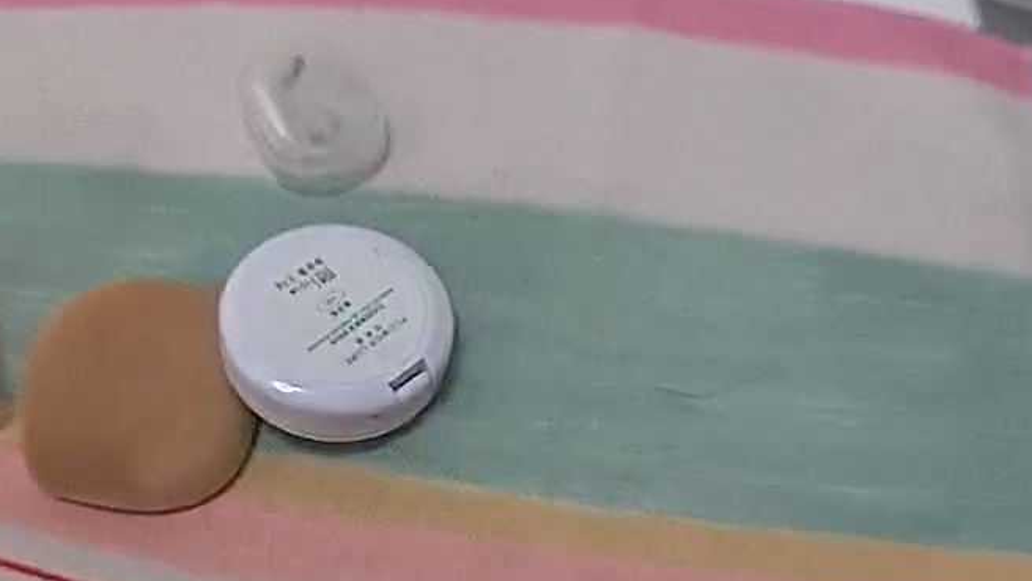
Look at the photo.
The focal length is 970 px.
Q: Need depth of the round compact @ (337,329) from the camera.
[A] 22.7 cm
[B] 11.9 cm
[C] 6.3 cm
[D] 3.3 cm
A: A
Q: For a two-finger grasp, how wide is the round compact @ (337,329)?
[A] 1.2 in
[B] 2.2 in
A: B
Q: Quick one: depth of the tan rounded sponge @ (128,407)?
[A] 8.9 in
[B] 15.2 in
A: A
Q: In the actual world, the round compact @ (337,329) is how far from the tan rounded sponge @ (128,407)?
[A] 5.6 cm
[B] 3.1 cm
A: A
